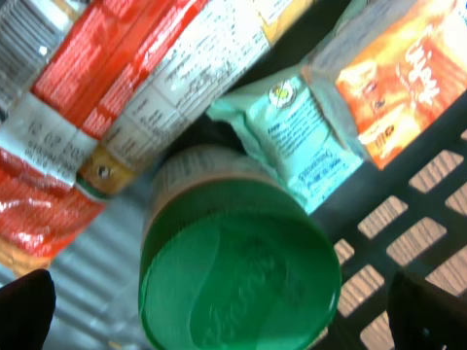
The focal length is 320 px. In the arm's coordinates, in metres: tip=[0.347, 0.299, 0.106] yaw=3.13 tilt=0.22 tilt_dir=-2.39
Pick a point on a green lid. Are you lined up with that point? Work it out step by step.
Green lid: pixel (239, 273)
Going straight down, the gripper lands at: (210, 278)
Gap right in the picture ≈ 0.010 m
Gap up in the picture ≈ 0.001 m
Picture right, in the arm's axes = (cos(yaw), sin(yaw)) = (cos(3.13), sin(3.13)) = (-1.000, 0.012)
Picture up, in the arm's axes = (-sin(yaw), cos(yaw)) = (-0.012, -1.000)
Move = gap right × picture right + gap up × picture up = 0.010 × (-1.000, 0.012) + 0.001 × (-0.012, -1.000) = (-0.010, -0.001) m
Goal = tip + move = (0.347, 0.299) + (-0.010, -0.001) = (0.337, 0.298) m
Length of the move = √((-0.010)² + (-0.001)²) = 0.010 m
Lined up (within 0.02 m)? 0.010 < 0.02, so yes
